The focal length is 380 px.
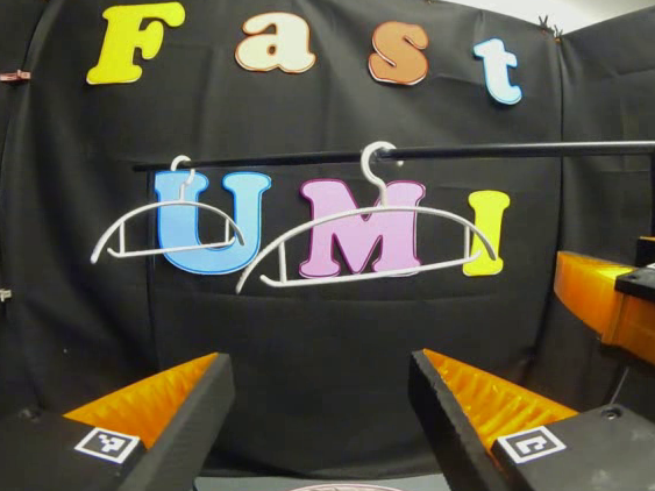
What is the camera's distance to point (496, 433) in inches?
3.77

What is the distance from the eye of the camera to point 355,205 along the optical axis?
99.6cm

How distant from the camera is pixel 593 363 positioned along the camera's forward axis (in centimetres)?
96.6

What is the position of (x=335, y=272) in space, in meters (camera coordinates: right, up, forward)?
(0.022, -0.085, 1.000)

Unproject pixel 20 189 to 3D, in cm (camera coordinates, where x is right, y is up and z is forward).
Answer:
(-91.4, 14.3, 81.9)

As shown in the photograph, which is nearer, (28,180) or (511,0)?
(28,180)

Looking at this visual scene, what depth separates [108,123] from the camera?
885 millimetres

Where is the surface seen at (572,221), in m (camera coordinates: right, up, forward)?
(0.832, 0.057, 1.067)

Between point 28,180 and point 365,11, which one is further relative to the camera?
point 365,11

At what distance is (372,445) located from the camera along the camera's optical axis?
1064 millimetres

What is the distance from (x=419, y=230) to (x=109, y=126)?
3.146ft

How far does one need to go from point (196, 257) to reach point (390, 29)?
1002 millimetres

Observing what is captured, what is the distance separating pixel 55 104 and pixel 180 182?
51.7cm

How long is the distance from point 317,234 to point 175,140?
49.7 centimetres

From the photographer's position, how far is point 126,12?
83.2cm

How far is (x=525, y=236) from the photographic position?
3.571 feet

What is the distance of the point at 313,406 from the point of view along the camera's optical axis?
1.029 meters

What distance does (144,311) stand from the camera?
3.170 ft

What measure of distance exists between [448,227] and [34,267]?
4.105 ft

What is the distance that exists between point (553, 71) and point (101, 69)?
5.109 feet
